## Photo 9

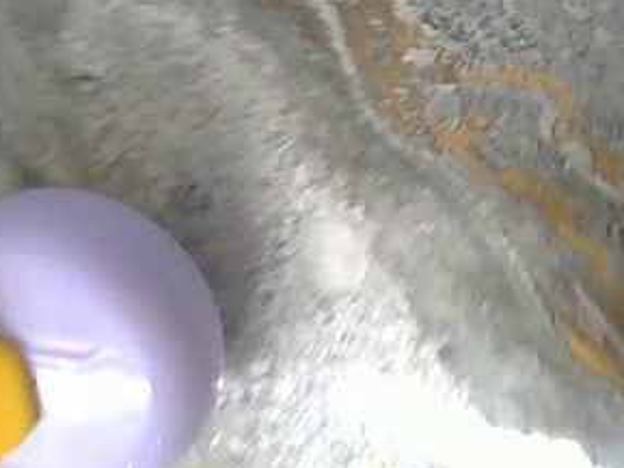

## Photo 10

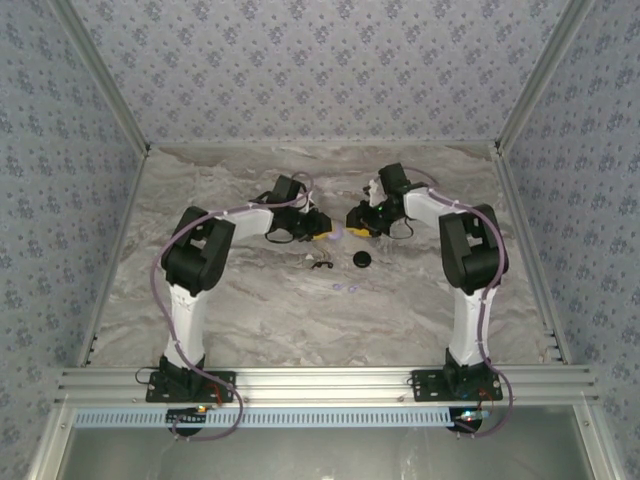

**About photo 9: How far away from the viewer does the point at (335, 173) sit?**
4.7 inches.

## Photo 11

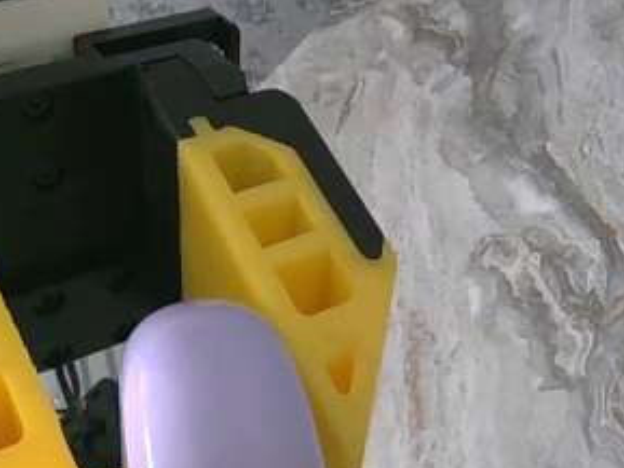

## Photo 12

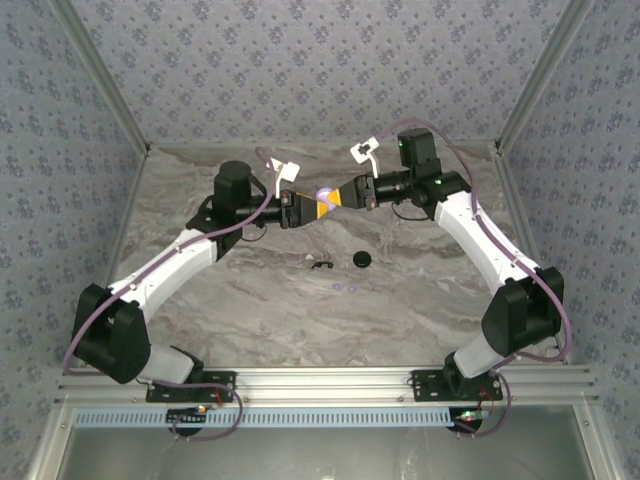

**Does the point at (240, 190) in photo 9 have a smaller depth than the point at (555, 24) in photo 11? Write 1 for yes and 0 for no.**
1

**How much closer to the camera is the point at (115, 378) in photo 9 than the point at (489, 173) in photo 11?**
15.5 inches.

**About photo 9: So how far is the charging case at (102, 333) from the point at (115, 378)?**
0.3 inches.

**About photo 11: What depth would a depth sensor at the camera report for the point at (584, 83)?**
19.5 inches.

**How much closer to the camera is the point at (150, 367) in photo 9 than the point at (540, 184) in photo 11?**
14.3 inches.

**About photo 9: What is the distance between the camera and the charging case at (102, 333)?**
4.5 inches.

